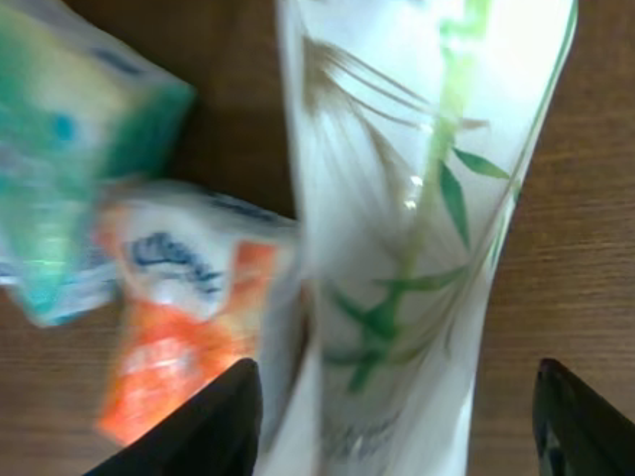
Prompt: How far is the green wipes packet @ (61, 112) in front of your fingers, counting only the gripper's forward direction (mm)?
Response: 40 millimetres ahead.

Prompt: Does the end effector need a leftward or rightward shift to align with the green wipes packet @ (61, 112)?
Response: Left.

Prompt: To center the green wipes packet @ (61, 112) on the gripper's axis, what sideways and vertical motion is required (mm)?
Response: Move 79 millimetres left and 47 millimetres up.

